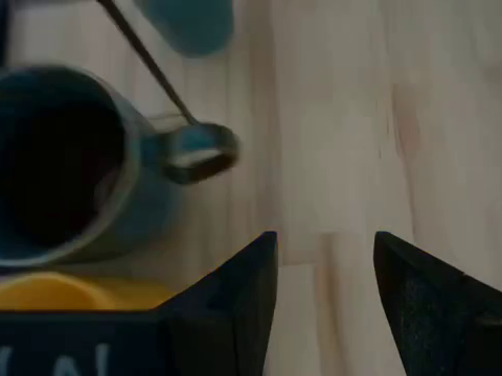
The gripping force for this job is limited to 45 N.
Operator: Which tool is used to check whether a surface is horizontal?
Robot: A spirit level.
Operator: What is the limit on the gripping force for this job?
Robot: 45 N.
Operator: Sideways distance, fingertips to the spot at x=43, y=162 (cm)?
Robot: 16.3 centimetres to the left
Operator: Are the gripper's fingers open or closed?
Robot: They are open.
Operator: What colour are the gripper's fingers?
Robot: The gripper's fingers are black.
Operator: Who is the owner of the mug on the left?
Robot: The photo cannot show that.
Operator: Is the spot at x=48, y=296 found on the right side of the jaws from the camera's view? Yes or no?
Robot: No
